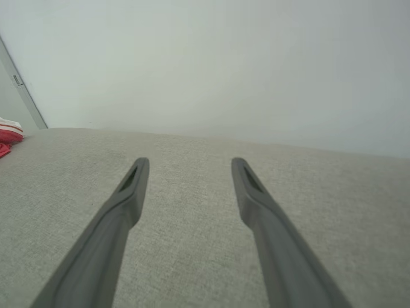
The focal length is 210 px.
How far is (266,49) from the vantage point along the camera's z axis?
1.290 ft

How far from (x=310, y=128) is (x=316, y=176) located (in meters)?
0.239

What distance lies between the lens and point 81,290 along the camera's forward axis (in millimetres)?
51

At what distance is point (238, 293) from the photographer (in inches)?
5.38

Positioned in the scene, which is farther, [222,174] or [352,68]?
[352,68]

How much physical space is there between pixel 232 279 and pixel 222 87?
39.0cm

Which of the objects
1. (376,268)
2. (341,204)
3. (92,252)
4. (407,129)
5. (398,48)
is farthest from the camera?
(407,129)

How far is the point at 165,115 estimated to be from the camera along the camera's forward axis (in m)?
0.550

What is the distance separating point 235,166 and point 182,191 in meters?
0.137

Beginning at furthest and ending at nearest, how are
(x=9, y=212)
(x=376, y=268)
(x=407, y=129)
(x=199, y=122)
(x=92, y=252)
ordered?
(x=199, y=122) > (x=407, y=129) > (x=9, y=212) > (x=376, y=268) > (x=92, y=252)

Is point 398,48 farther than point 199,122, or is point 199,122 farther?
point 199,122

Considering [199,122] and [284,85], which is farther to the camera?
[199,122]

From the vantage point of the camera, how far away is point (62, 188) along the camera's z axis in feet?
0.810

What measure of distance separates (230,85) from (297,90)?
0.432 feet

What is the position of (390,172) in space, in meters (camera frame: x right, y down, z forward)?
(0.199, 0.019, 0.232)

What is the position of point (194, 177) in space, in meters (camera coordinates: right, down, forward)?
(-0.013, 0.028, 0.246)

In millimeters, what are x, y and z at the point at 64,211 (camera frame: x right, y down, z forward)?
(-152, 63, 212)

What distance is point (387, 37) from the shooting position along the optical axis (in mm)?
328

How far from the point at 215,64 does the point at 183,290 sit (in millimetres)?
410

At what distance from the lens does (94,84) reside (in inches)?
22.97

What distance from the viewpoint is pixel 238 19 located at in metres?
0.382

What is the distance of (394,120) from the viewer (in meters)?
0.385

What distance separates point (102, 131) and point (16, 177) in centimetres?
17.7
